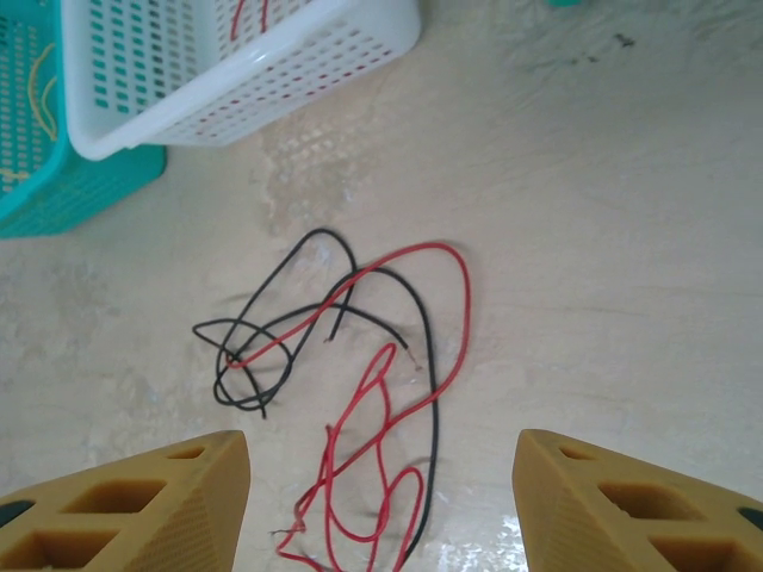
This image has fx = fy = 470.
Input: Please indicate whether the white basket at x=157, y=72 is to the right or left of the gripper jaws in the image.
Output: Left.
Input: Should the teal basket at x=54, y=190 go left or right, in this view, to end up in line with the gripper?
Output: Right.
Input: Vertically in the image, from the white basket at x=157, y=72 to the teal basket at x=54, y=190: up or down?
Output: Down.
